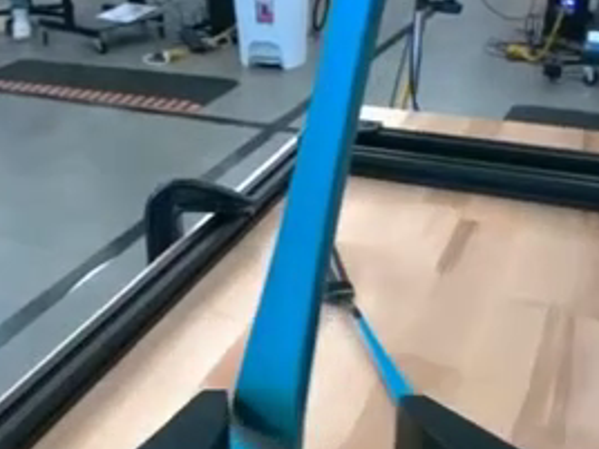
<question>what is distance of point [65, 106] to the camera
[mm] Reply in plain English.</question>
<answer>Point [65, 106] is at a depth of 3480 millimetres.</answer>
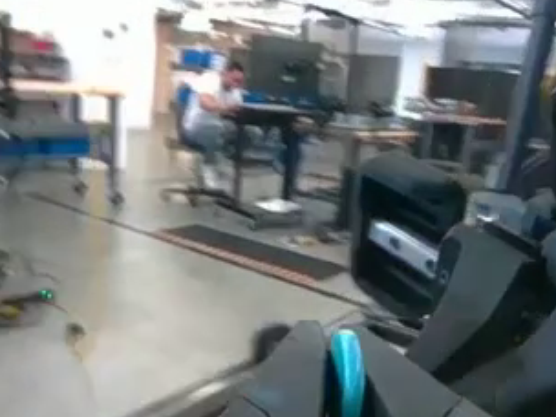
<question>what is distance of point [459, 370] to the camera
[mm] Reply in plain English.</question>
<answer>Point [459, 370] is at a depth of 173 millimetres.</answer>
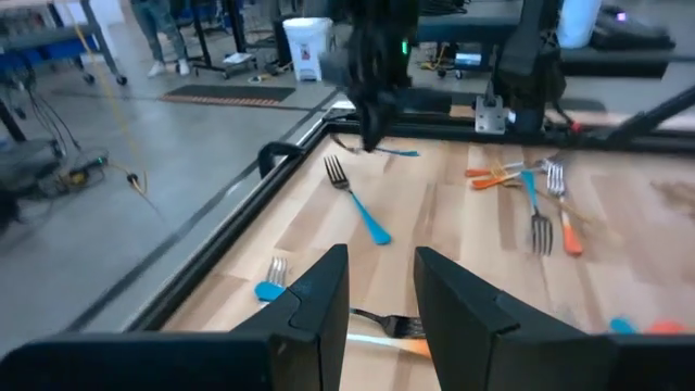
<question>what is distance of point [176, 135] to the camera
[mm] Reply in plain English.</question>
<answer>Point [176, 135] is at a depth of 2909 millimetres.</answer>
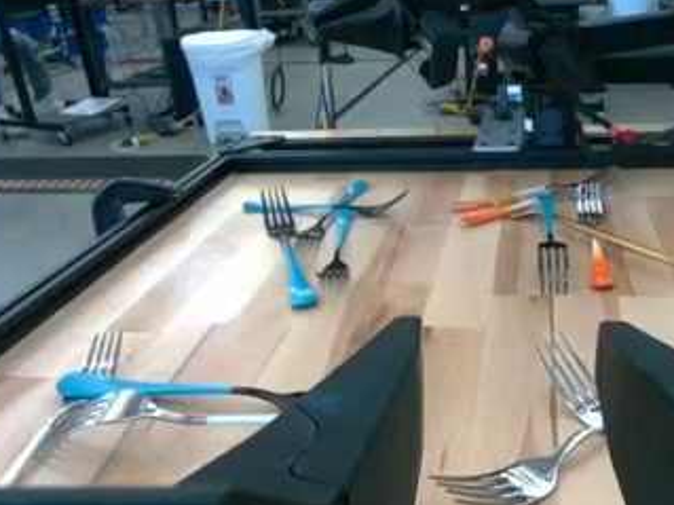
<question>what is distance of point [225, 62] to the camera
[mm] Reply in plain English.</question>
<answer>Point [225, 62] is at a depth of 3731 millimetres.</answer>
